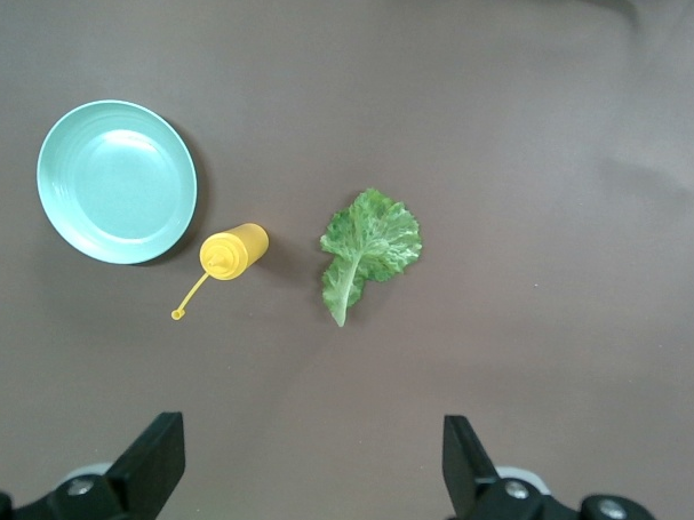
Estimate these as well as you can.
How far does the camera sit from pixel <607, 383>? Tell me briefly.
Roughly 60.2 cm.
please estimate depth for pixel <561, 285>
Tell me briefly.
About 58.1 cm.
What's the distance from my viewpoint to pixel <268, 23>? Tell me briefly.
Maybe 53.5 cm.
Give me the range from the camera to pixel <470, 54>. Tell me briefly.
It's roughly 53.7 cm from the lens.
